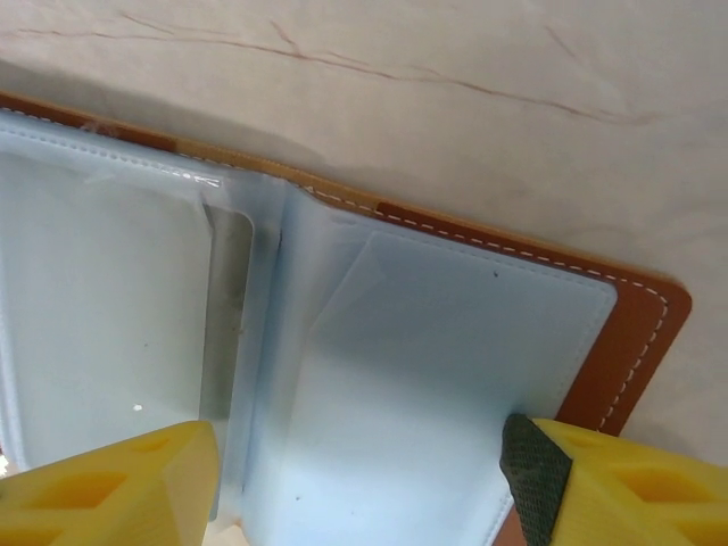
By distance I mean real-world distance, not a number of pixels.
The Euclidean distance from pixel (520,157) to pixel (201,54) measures 6.3 centimeters.
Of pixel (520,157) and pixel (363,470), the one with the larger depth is pixel (363,470).
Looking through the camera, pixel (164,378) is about 10.3 centimeters away.
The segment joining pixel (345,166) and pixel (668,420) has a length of 8.2 centimeters.
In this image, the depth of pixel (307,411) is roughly 9.6 centimeters.
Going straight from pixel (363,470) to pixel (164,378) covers 5.0 centimeters.
